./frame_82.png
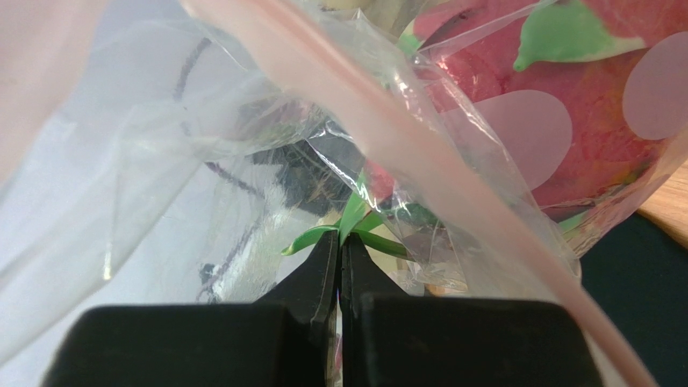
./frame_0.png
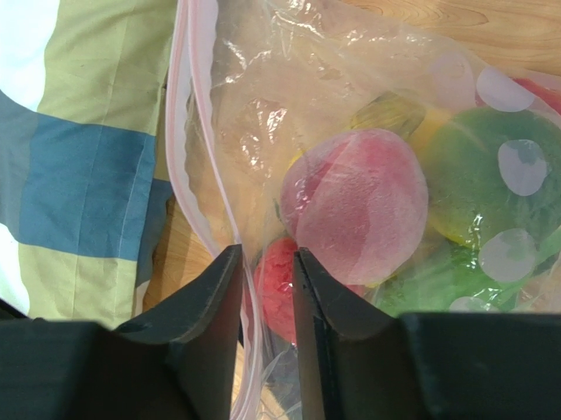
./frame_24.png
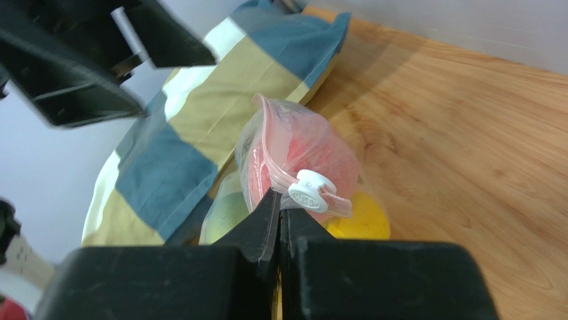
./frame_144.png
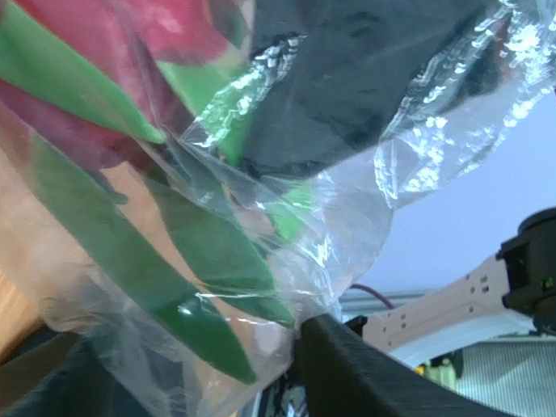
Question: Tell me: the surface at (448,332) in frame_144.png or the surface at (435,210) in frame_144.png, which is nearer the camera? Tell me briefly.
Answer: Closer: the surface at (448,332) in frame_144.png

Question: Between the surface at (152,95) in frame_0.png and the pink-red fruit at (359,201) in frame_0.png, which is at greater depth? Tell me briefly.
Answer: The surface at (152,95) in frame_0.png lies farther out.

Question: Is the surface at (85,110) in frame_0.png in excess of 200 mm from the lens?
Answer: yep

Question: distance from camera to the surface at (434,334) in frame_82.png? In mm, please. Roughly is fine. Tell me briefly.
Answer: 32 mm from the camera.

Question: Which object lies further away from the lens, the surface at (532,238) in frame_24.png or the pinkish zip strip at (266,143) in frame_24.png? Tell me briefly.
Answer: The surface at (532,238) in frame_24.png, I'd say.

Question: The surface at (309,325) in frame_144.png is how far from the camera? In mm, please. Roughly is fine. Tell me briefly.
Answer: Approximately 129 mm.

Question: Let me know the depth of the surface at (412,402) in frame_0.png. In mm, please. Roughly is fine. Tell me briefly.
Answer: About 34 mm from the camera.

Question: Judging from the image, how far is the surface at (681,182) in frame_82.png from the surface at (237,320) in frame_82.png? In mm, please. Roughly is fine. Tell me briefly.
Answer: Looks like 371 mm.

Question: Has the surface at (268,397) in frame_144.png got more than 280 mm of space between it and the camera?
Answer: yep

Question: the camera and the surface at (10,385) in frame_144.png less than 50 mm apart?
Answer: nope

